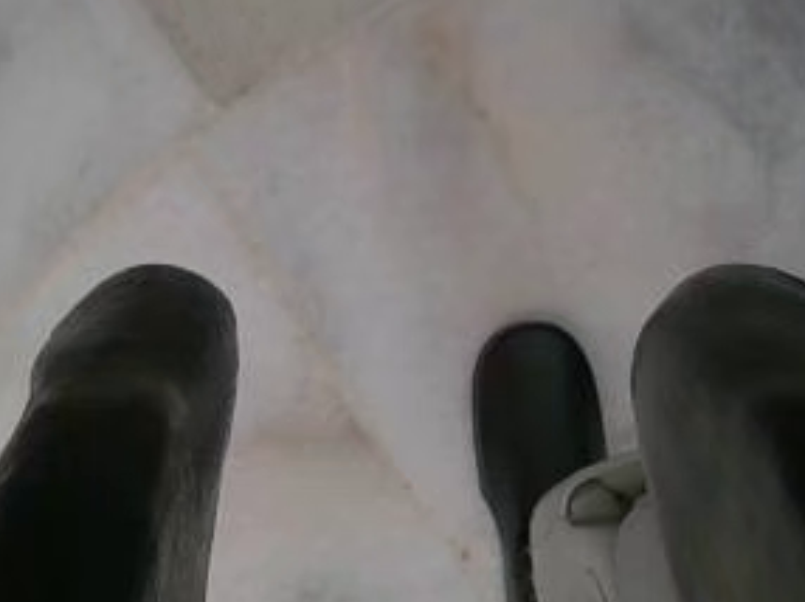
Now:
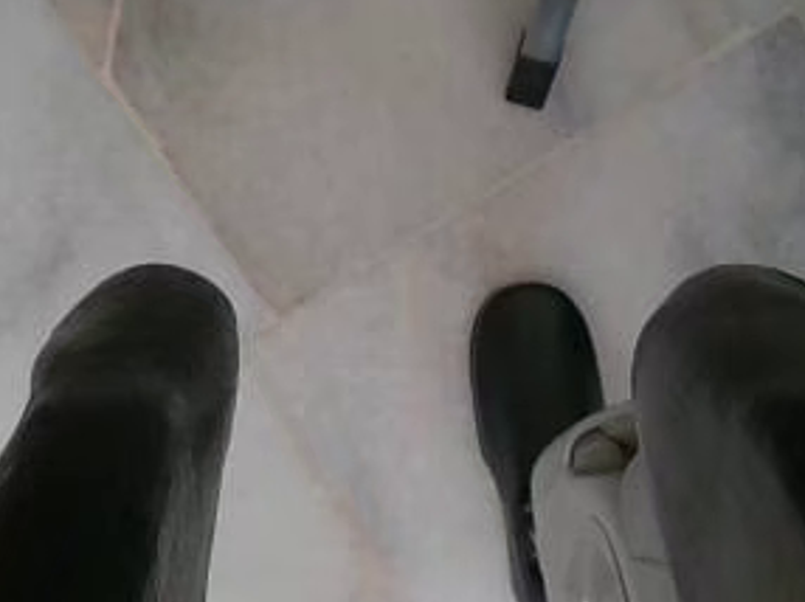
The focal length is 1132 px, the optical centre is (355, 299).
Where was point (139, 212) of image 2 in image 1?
[77, 5]
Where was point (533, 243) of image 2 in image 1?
[477, 28]
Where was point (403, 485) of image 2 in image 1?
[349, 278]
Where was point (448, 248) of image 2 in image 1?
[391, 36]
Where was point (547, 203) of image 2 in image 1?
out of view
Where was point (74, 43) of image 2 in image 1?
out of view
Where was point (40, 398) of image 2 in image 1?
on the gripper
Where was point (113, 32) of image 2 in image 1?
out of view
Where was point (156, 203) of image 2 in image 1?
out of view
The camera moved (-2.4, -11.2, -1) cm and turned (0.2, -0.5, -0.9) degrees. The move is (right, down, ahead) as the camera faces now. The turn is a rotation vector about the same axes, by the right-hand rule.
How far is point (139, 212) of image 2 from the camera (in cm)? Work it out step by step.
In image 1: (77, 5)
Lens distortion: small
Corrected for the turn = (77, 5) rotated by (-0.2, 0.5, 0.9) degrees = (92, 6)
Shift in y = 6 − 212 = -206 px
Pixels from centre = 6 − 299 = -293 px
Depth = (focal length × move down − pixels from centre × move ahead) ÷ shift = (1132 × (-11.2) − (-293) × (-1)) ÷ (-206) = (-12678.4 − 293) ÷ (-206) = -12971.4 ÷ (-206) = 63.0 cm
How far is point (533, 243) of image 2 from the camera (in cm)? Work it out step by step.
In image 1: (477, 28)
Lens distortion: small
Corrected for the turn = (477, 28) rotated by (-0.2, 0.5, 0.9) degrees = (491, 34)
Shift in y = 34 − 243 = -209 px
Pixels from centre = 34 − 299 = -265 px
Depth = (focal length × move down − pixels from centre × move ahead) ÷ shift = (1132 × (-11.2) − (-265) × (-1)) ÷ (-209) = (-12678.4 − 265) ÷ (-209) = -12943.4 ÷ (-209) = 61.9 cm
